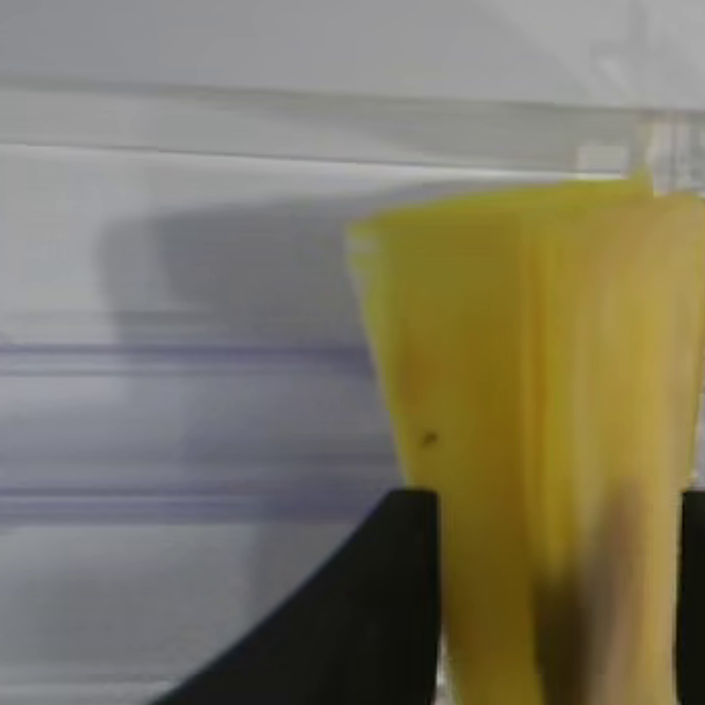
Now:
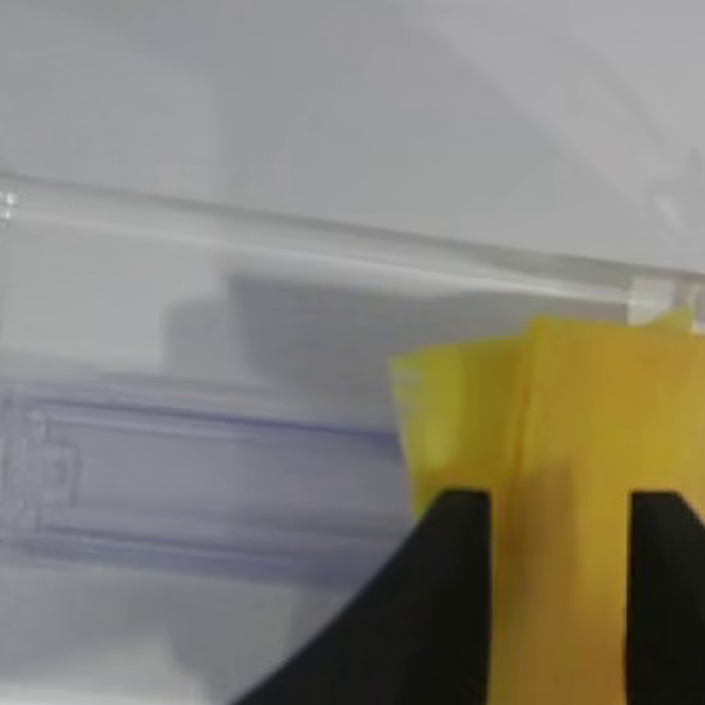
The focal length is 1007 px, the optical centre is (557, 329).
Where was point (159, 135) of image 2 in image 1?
[31, 35]
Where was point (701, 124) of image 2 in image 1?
out of view
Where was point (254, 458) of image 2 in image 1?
[185, 390]
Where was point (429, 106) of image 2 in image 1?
out of view
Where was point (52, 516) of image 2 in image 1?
out of view
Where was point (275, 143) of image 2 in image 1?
[165, 33]
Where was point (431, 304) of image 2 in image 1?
[364, 199]
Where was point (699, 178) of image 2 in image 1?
[646, 29]
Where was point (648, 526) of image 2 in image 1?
on the gripper
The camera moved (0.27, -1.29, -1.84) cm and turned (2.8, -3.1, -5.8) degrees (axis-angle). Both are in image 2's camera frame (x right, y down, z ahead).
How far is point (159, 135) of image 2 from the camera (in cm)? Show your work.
Match in image 1: (31, 35)
Lens distortion: small
Without the rotation = (31, 35) rotated by (-2.8, 3.1, 5.8) degrees = (133, 48)
Shift in y = 48 - 135 = -87 px
Pixels from centre = 48 - 329 = -281 px
Depth = (focal length * move down - pixels from centre * move ahead) / shift = (1007 * (-1.29) - (-281) * (-1.84)) / (-87) = (-1299.03 - 517.04) / (-87) = -1816.07 / (-87) = 20.9 cm
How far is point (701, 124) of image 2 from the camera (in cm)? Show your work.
Match in image 1: out of view, so can't triangulate
Estimated depth ~ 20.9 cm
